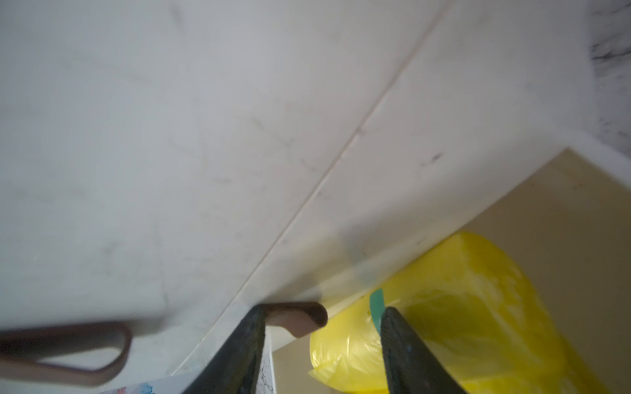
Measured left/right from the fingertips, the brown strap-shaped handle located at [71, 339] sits 66 millimetres to the left.
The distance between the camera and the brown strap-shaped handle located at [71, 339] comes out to 58 millimetres.
